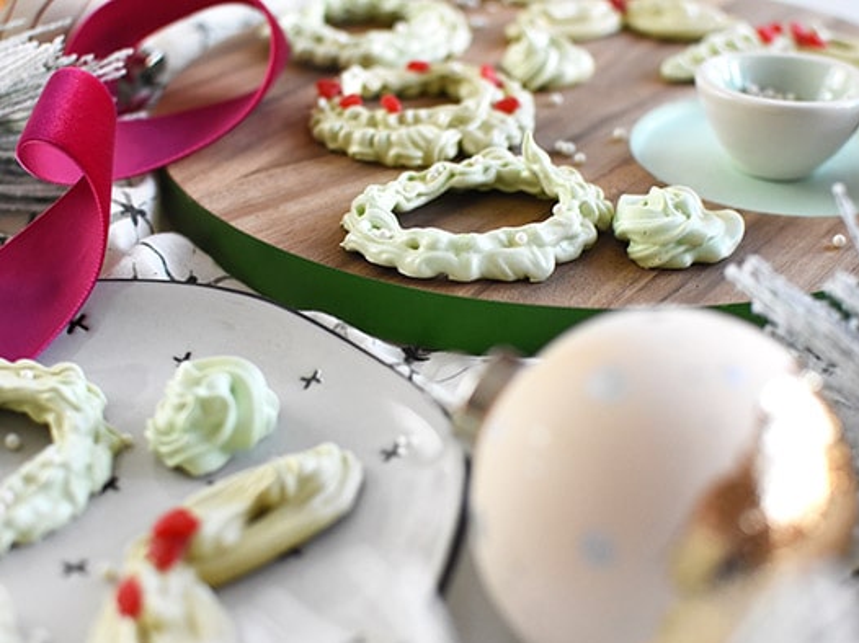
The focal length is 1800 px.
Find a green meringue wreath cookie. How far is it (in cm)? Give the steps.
Location: (479, 247)
Endpoints: (348, 230), (613, 208)
Span in pixels = √((613 − 348)² + (230 − 208)²) = 266 px
Real span ≈ 7.6 cm
Distance from the camera = focal length × real span ÷ span in pixels = 1800 × 7.6 ÷ 266 = 51.4 cm
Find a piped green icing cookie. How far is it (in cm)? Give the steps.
Location: (211, 413)
Endpoints: (154, 452), (263, 377)
Span in pixels = √((263 − 154)² + (452 − 377)²) = 132 px
Real span ≈ 3.3 cm
Distance from the camera = focal length × real span ÷ span in pixels = 1800 × 3.3 ÷ 132 = 45.0 cm
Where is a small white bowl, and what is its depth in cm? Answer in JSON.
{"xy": [783, 108], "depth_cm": 54.5}
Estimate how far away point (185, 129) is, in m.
0.60
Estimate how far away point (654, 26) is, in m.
0.69
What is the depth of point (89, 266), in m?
0.51
